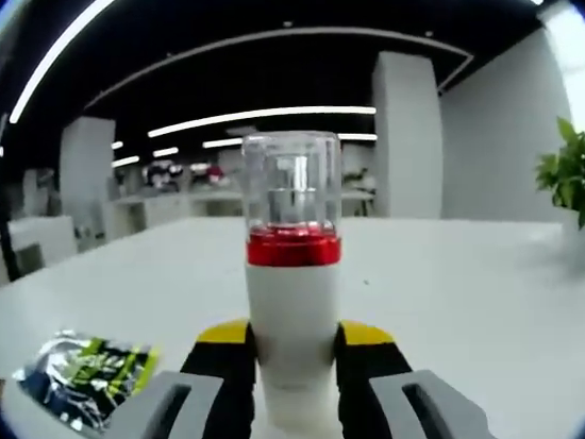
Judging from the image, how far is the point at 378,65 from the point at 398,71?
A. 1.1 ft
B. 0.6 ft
A. 1.1 ft
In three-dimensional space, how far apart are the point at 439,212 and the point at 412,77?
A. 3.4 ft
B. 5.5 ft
B. 5.5 ft
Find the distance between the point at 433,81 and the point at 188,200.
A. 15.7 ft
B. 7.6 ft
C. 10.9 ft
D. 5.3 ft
C. 10.9 ft
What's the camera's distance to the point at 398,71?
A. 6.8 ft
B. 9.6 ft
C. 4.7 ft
A. 6.8 ft
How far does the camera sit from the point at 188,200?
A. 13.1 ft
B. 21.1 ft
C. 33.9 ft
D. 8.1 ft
D. 8.1 ft
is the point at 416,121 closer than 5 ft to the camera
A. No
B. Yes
A. No
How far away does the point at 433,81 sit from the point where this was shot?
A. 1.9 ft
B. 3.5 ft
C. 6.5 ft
C. 6.5 ft
